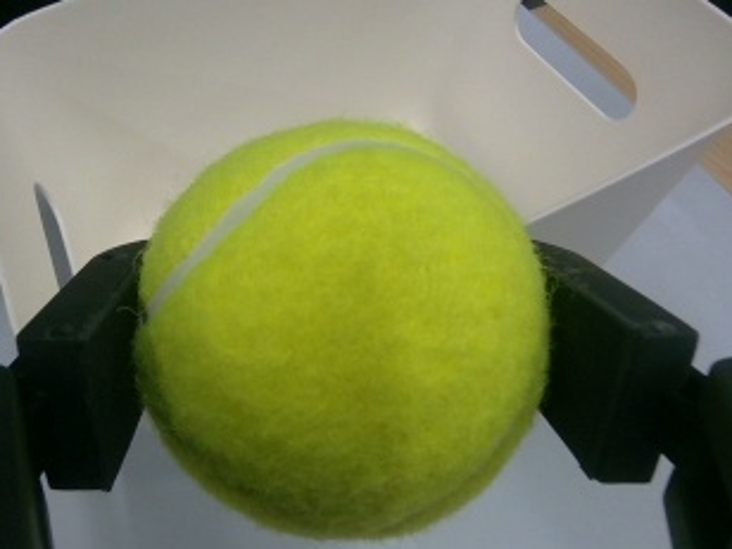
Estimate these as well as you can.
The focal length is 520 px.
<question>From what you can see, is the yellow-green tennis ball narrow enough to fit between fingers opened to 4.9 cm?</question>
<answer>No</answer>
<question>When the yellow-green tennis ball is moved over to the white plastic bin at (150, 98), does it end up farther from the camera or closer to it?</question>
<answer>farther</answer>
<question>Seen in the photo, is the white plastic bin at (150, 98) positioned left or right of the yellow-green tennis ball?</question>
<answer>left</answer>
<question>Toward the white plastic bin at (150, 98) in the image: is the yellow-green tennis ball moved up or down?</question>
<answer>up</answer>
